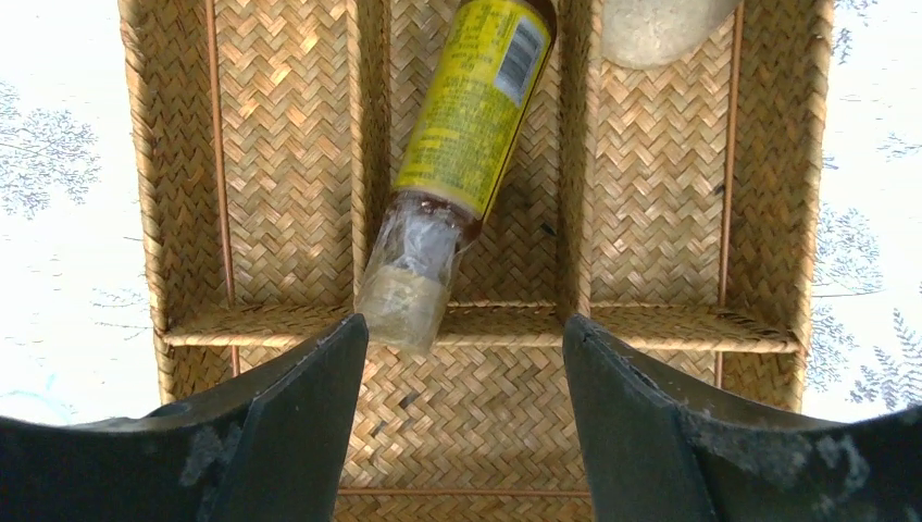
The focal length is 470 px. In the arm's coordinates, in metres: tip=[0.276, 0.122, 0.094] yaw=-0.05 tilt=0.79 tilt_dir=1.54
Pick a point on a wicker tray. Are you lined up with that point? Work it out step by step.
Wicker tray: pixel (648, 234)
Where the gripper would land if it went straight down: (468, 288)
Error right in the image ≈ 0.090 m
Error up in the image ≈ 0.027 m
Image right, in the arm's axes = (cos(yaw), sin(yaw)) = (cos(-0.05), sin(-0.05)) = (0.999, -0.050)
Image up, in the arm's axes = (-sin(yaw), cos(yaw)) = (0.050, 0.999)
Move = error right × image right + error up × image up = 0.090 × (0.999, -0.050) + 0.027 × (0.050, 0.999) = (0.091, 0.022) m
New position = tip + move = (0.276, 0.122) + (0.091, 0.022) = (0.367, 0.144) m
Distance to move = √(0.091² + 0.022²) = 0.094 m
Lined up (within 0.02 m)? 0.094 ≥ 0.02, so no
